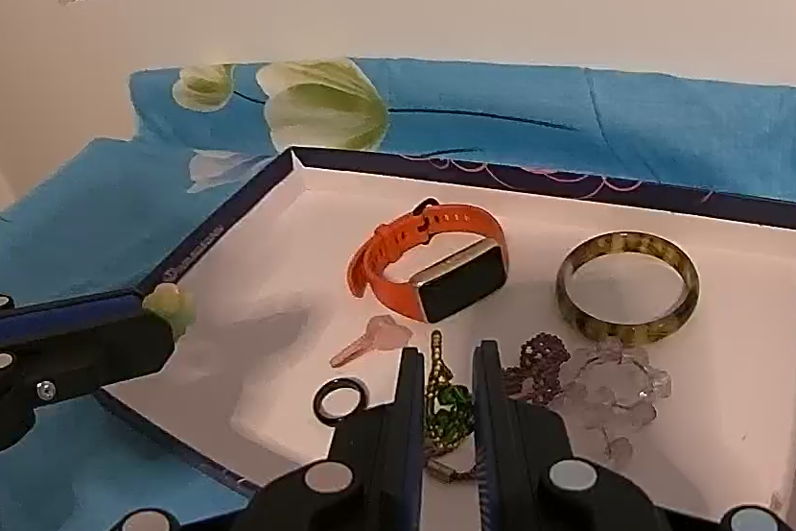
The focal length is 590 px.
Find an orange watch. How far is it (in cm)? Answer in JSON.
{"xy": [475, 273], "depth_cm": 24.8}
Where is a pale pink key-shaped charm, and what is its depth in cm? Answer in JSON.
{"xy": [384, 333], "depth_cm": 24.8}
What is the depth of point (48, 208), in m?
0.418
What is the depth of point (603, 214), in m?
0.269
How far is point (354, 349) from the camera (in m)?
0.244
